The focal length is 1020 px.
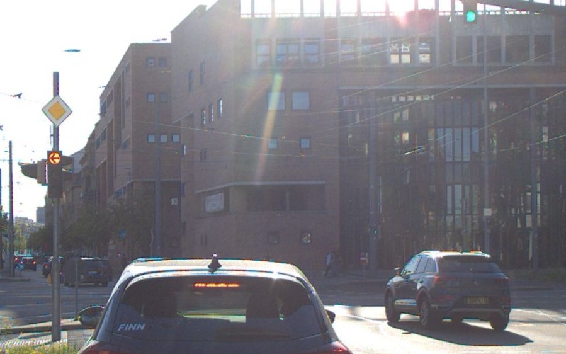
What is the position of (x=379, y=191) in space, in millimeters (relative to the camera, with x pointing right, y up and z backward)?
(6286, -895, -67170)

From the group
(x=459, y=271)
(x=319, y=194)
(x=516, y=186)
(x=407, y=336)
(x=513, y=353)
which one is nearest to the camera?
(x=513, y=353)

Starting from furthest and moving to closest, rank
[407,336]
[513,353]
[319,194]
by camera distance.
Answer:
[319,194]
[407,336]
[513,353]

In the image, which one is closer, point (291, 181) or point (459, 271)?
point (459, 271)

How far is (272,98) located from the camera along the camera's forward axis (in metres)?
80.4

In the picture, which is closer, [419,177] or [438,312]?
[438,312]

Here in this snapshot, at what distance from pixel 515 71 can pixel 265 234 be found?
21.5 m

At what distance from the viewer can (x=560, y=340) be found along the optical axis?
18379mm

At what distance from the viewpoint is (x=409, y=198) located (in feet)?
241

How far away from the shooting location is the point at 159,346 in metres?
5.30

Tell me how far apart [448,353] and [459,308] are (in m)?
4.32

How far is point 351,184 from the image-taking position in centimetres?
7539

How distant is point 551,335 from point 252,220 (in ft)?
183

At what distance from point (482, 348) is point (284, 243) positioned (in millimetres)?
58049

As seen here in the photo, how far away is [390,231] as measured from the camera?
7387 centimetres

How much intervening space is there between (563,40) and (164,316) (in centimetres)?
7591

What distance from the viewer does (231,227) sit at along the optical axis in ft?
248

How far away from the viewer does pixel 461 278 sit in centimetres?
2018

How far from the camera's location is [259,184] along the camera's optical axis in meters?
75.0

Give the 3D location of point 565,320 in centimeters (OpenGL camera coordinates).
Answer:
(662, -323, -2408)

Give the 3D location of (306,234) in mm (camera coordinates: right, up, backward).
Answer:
(1752, -4130, -76124)

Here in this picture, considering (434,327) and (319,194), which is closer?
(434,327)

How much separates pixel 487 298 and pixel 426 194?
53.3m
